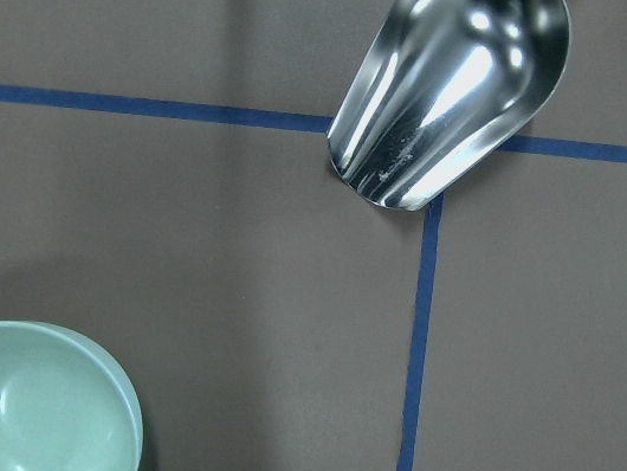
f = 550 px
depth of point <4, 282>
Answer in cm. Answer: 34.6 centimetres
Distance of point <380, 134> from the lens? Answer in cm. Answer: 31.7 centimetres
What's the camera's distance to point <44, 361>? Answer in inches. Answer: 13.3 inches
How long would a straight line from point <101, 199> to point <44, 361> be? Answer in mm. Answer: 105 millimetres
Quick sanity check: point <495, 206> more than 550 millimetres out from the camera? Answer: no
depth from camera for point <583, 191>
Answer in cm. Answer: 33.2 centimetres
